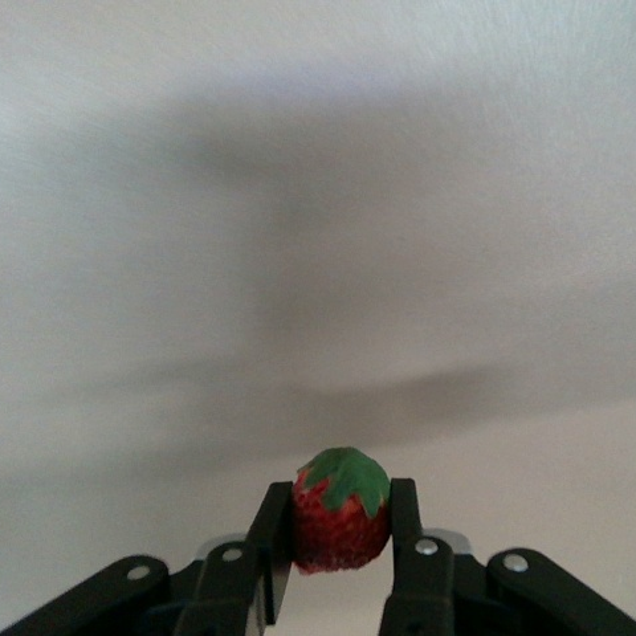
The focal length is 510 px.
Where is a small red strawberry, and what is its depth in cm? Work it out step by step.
Location: (341, 489)
Edges: (341, 448), (341, 569)
Size in the image = 569 - 448 = 121 px
True size: about 3.2 cm
Distance = focal length * true size / size in the image = 510 * 3.2 / 121 = 13.5 cm
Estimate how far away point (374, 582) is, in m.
0.26
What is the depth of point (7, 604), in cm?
28.2
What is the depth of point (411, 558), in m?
0.11
